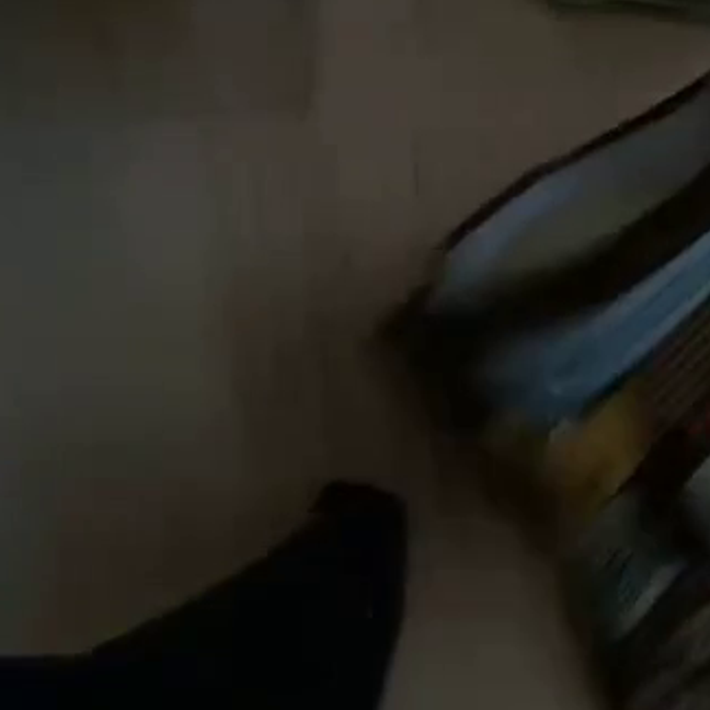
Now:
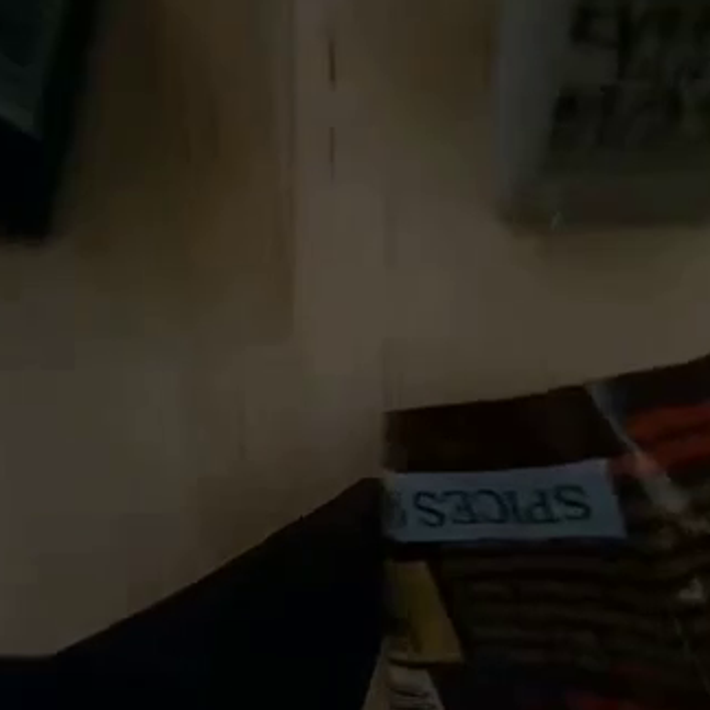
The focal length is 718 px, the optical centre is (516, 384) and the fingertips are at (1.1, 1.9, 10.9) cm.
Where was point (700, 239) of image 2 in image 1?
out of view
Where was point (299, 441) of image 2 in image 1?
[332, 230]
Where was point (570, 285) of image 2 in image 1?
[604, 78]
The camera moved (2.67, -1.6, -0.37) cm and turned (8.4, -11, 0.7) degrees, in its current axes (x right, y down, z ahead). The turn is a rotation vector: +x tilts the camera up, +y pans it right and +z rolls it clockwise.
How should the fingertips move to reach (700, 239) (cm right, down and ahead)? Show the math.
Match in image 1: out of view, so can't triangulate
Depth by eye ≈ 11.9 cm
Right of the camera = (x - centre x) · depth / focal length = (700 - 516) · 11.9 / 718 = 3.0 cm
Down from the camera = (y - centre y) · depth / focal length = (239 - 384) · 11.9 / 718 = -2.4 cm
From the fingertips = (right, down, depth) - fingertips = (3.0, -2.4, 11.9) - (1.1, 1.9, 10.9) = (1.9, -4.3, 1.0) cm
Between the fingers? no
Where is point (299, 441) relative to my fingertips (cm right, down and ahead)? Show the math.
Match in image 1: (332, 230)
Lens distortion: small
Corrected for the turn = (332, 230) rotated by (-8.4, 11, -0.7) degrees = (475, 342)
Parallax in x = 475 - 299 = 176 px
Pixels from centre = 475 - 516 = -41 px
Depth = (focal length · move right - pixels from centre · move ahead) / parallax = (718 · 2.67 - (-41) · (-0.37)) / 176 = (1917.06 - 15.17) / 176 = 1901.89 / 176 = 10.8 cm
Right of the camera = (x - centre x) · depth / focal length = (299 - 516) · 10.8 / 718 = -3.3 cm
Down from the camera = (y - centre y) · depth / focal length = (441 - 384) · 10.8 / 718 = 0.9 cm
From the fingertips = (right, down, depth) - fingertips = (-3.3, 0.9, 10.8) - (1.1, 1.9, 10.9) = (-4.4, -1.0, -0.1) cm
Between the fingers? maybe
